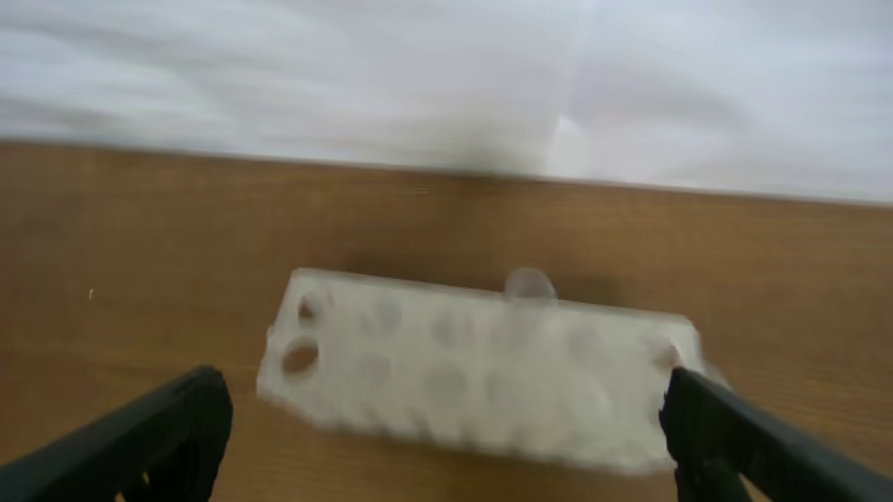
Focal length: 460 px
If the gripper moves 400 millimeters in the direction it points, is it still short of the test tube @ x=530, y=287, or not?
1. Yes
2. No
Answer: 2
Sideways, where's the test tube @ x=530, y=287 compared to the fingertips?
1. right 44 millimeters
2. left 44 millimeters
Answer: 1
